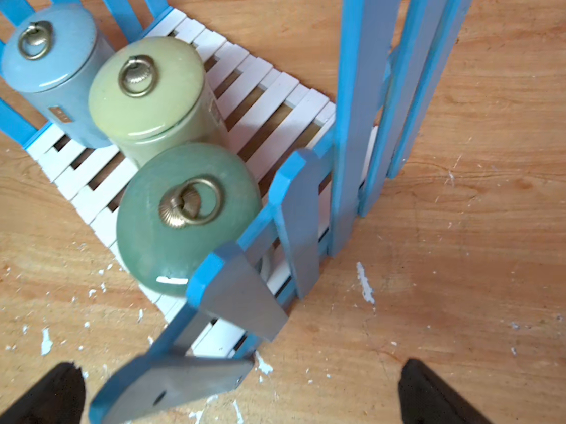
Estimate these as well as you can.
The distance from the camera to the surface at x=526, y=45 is 31.5 centimeters.
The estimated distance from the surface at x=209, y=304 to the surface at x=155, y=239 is 7.4 centimeters.
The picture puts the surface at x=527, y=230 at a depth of 26.3 centimeters.
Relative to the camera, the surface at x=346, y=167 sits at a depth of 15.0 centimeters.
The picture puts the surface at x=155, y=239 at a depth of 16.5 centimeters.
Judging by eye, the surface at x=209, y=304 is 10.5 centimeters from the camera.
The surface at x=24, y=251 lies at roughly 28.7 centimeters from the camera.
